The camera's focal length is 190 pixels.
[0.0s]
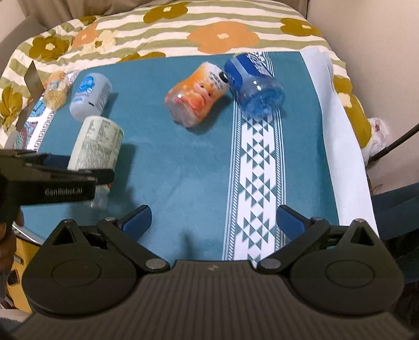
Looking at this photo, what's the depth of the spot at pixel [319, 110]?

10.8 inches.

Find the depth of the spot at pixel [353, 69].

24.2 inches.

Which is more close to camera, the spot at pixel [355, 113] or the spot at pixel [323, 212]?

The spot at pixel [323, 212].

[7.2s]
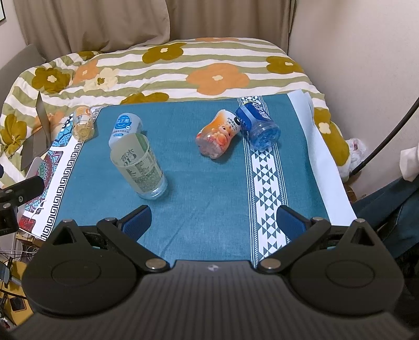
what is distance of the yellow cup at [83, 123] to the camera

15.3 inches.

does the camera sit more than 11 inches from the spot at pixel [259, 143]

Yes.

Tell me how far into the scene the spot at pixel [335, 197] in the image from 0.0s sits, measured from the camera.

7.5 inches.

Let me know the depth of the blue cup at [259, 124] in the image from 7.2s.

13.7 inches.

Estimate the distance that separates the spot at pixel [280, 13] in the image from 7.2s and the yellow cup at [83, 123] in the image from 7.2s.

52.9 inches.

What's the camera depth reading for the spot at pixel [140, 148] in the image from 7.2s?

11.0 inches.

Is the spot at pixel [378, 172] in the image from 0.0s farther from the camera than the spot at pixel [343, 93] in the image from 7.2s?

No.

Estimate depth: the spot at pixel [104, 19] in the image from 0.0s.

34.6 inches.

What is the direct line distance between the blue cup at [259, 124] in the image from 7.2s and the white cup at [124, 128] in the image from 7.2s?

10.2 inches.

